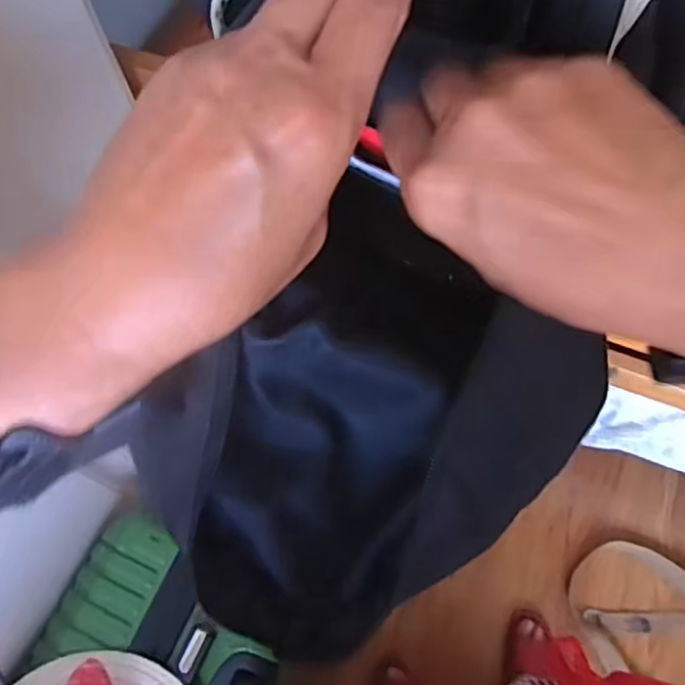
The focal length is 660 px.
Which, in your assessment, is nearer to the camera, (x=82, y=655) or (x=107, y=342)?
(x=107, y=342)

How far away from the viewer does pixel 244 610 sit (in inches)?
11.19

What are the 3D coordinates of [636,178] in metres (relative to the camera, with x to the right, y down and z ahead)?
(0.084, -0.047, 0.186)

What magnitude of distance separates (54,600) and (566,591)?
0.931 m

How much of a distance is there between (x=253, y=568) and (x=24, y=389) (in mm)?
141

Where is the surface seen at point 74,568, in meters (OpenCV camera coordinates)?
(-0.296, 0.249, 0.746)

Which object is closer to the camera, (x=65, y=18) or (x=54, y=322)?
(x=54, y=322)

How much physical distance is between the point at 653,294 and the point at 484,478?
4.32 inches

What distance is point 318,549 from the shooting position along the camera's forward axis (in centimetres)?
29.0

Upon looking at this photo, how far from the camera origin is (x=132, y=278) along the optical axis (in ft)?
0.606

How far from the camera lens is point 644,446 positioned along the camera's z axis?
1119 millimetres

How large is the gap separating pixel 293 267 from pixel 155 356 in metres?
0.052

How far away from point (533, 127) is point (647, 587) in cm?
131.3

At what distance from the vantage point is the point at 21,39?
1.950 ft

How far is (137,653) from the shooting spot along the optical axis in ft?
2.277

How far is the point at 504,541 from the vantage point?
53.33 inches

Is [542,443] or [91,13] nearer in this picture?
[542,443]

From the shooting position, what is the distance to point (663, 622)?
123.5 centimetres

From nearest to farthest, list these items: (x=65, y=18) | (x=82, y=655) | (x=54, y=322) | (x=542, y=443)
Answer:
(x=54, y=322) < (x=542, y=443) < (x=65, y=18) < (x=82, y=655)

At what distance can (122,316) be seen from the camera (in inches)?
7.29

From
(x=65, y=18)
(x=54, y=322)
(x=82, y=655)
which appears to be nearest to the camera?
(x=54, y=322)

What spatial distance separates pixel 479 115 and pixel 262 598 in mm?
212

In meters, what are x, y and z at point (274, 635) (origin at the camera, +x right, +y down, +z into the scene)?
(-0.029, 0.126, 0.288)
